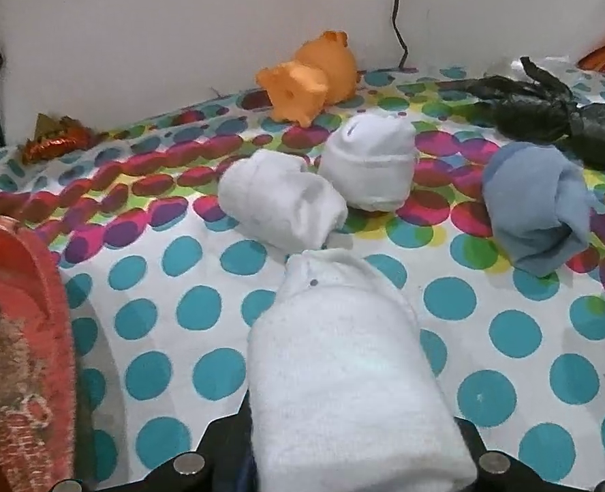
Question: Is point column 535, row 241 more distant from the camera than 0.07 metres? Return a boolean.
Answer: true

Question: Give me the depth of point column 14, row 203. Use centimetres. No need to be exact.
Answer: about 28 centimetres

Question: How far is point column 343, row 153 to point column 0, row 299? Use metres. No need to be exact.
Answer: about 0.23 metres

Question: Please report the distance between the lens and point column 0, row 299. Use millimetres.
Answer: about 215 millimetres

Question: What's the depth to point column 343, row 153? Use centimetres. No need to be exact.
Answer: about 19 centimetres

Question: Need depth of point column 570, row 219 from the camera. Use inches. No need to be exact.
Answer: about 6 inches

